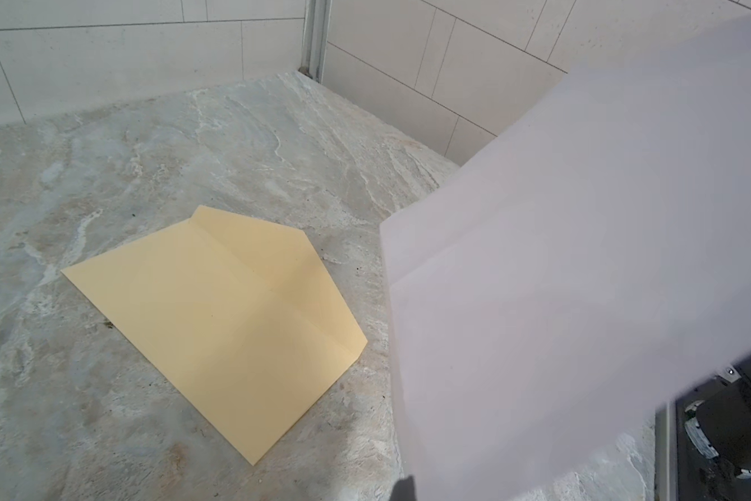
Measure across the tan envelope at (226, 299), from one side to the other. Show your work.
Physical size ≈ 16.5 cm
Edge pixels: (157, 369), (298, 229)
Apparent size = √((298 − 157)² + (369 − 229)²) = 199 px
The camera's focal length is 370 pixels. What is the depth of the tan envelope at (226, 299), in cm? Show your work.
Distance = focal length × physical size ÷ apparent size = 370 × 16.5 ÷ 199 = 30.7 cm
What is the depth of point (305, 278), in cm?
36.7
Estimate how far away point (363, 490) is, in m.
0.262
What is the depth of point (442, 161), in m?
0.630
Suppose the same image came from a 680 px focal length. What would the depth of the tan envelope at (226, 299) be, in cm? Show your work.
Distance = focal length × physical size ÷ apparent size = 680 × 16.5 ÷ 199 = 56.4 cm
